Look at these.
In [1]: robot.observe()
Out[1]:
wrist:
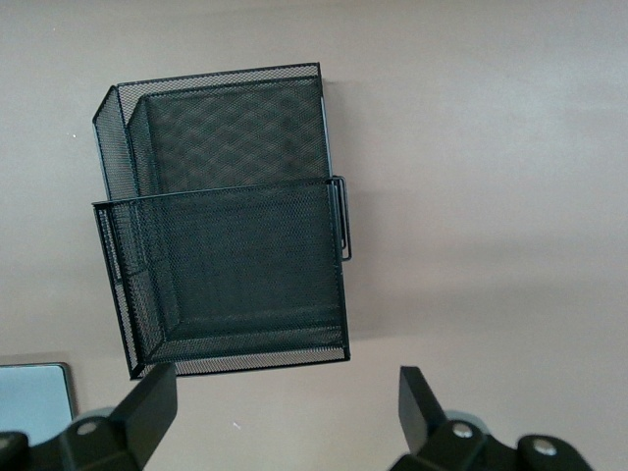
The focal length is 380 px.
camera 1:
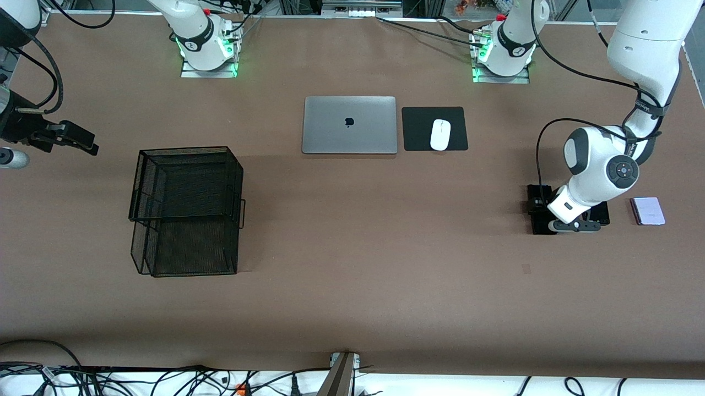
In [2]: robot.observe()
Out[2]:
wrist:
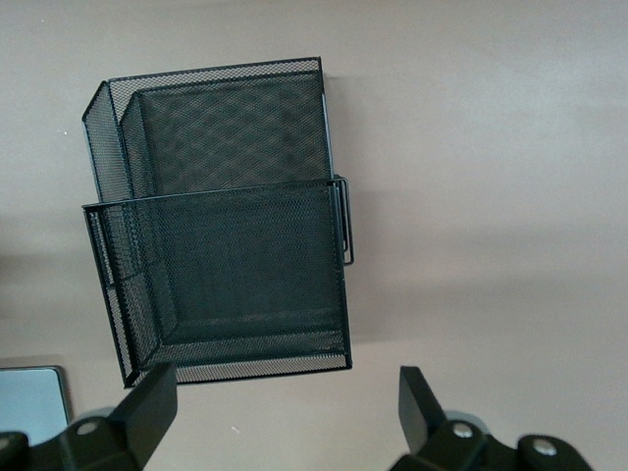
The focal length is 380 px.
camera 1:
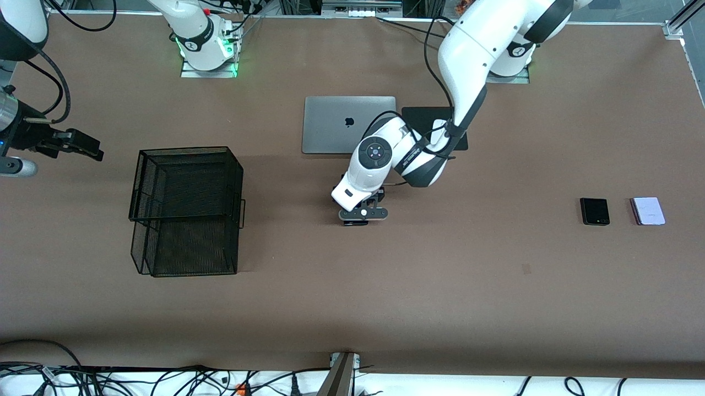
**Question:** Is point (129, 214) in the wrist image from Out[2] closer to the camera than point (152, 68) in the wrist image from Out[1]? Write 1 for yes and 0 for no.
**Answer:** 1

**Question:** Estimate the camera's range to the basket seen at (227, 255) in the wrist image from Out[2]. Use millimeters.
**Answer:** 523 millimetres.

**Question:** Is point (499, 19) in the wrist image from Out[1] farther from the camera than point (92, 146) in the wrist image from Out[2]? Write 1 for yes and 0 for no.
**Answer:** 1

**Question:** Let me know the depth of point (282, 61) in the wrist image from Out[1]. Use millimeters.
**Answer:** 505 millimetres.

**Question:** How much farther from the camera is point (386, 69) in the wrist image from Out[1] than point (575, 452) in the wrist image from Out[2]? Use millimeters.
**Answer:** 409 millimetres.

